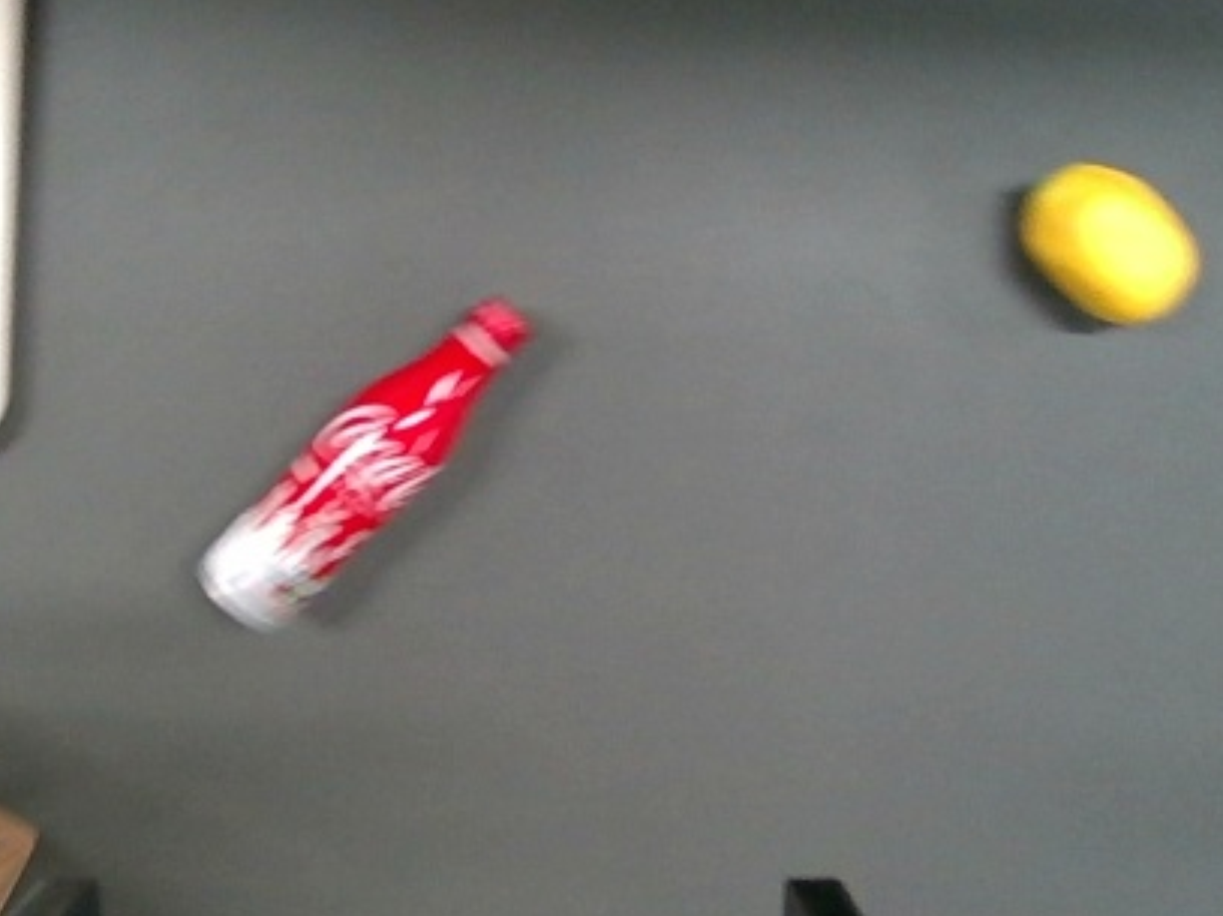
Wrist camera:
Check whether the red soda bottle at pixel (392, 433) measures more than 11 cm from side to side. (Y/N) N
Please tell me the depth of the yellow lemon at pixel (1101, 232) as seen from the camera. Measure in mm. approx. 519 mm
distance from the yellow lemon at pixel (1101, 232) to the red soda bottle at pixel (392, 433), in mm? approx. 334 mm
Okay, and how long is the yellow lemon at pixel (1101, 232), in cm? approx. 8.4 cm
